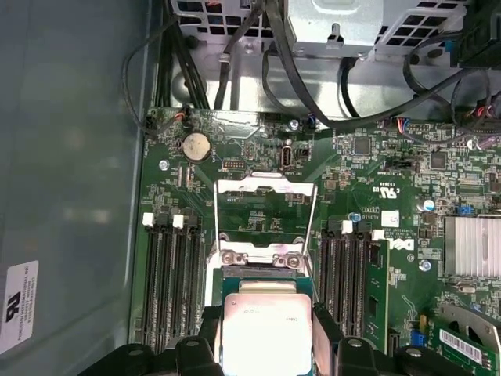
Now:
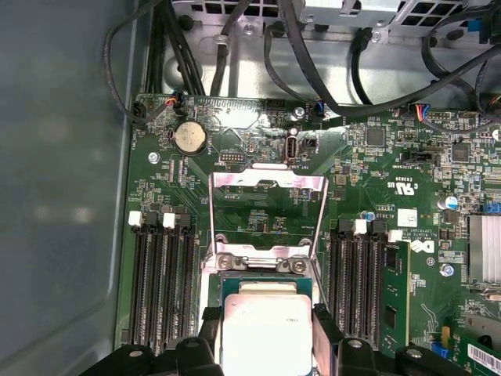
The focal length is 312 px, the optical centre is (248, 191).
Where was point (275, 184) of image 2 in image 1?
[272, 189]
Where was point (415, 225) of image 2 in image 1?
[397, 225]
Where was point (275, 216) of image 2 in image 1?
[272, 217]
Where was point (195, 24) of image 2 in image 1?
[200, 43]
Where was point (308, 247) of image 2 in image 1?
[301, 244]
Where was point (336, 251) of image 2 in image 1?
[326, 248]
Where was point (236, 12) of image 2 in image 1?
[237, 34]
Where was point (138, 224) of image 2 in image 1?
[151, 224]
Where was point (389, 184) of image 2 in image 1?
[374, 189]
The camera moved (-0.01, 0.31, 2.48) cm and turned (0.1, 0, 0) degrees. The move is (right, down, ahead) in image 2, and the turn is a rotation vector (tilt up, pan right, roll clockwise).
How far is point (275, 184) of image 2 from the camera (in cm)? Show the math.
Match in image 1: (272, 189)
Lens distortion: small
Without the rotation = (272, 189) rotated by (-0.1, 0, 0) degrees = (272, 190)
Shift in y = 190 - 184 = 6 px, too small to triangulate
Depth ≈ 19.8 cm
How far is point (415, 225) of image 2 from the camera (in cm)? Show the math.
Match in image 1: (397, 225)
Lens distortion: small
Without the rotation = (397, 225) rotated by (-0.1, 0, 0) degrees = (397, 226)
Shift in x = 397 - 415 = -18 px
Pixels from centre = 397 - 248 = 149 px
Depth = (focal length × move right - pixels from centre × move ahead) / shift = (312 × (-0.01) - 149 × 2.48) / (-18) = (-3.12 - 369.52) / (-18) = -372.64 / (-18) = 20.7 cm
